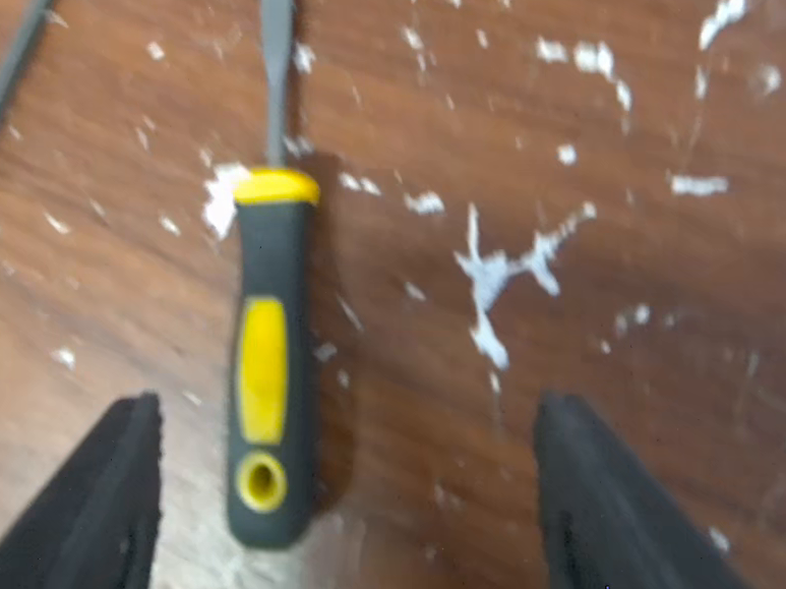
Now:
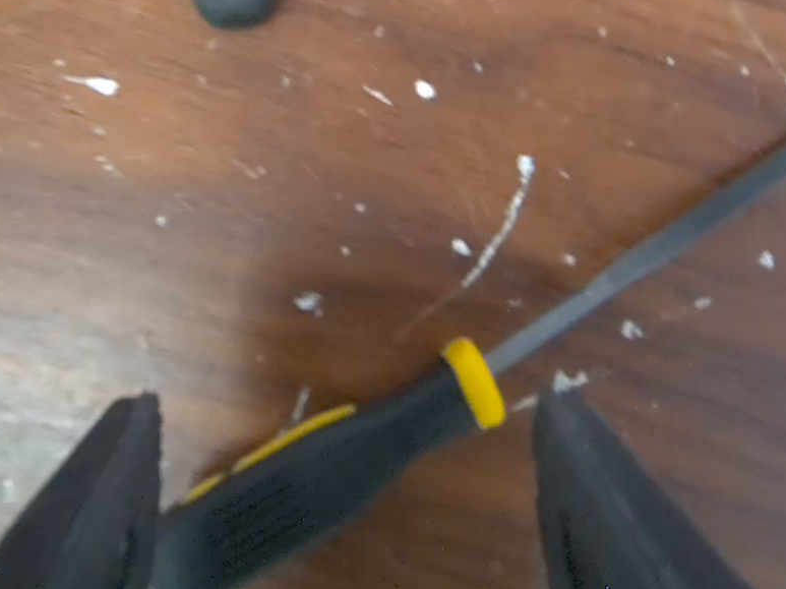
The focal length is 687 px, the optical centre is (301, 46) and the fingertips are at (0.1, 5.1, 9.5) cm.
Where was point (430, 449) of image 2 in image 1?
out of view
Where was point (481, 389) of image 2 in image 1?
out of view
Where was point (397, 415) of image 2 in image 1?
out of view
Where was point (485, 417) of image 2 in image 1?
out of view
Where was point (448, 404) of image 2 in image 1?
out of view
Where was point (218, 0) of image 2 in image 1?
[249, 525]
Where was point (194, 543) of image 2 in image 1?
out of view
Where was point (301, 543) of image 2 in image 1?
out of view
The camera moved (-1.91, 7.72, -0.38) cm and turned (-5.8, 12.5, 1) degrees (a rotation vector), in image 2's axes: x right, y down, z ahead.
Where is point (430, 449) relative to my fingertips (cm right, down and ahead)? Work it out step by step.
Same point in image 1: out of view, so can't triangulate
Depth ≈ 12.1 cm
Right of the camera ≈ 2.3 cm
Down from the camera ≈ 6.6 cm
From the fingertips = (right, down, depth) - fingertips = (2.3, 6.6, 12.1) - (0.1, 5.1, 9.5) = (2.2, 1.5, 2.6) cm
Would the fingertips close on that exact spot? no
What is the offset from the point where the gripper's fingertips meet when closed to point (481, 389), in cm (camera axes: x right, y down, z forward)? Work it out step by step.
Same point in image 1: out of view, so can't triangulate
Depth ≈ 11.8 cm
Right of the camera ≈ 3.1 cm
Down from the camera ≈ 5.5 cm
From the fingertips = (right, down, depth) - fingertips = (3.1, 5.5, 11.8) - (0.1, 5.1, 9.5) = (3.0, 0.4, 2.3) cm
Would the fingertips close on that exact spot? no
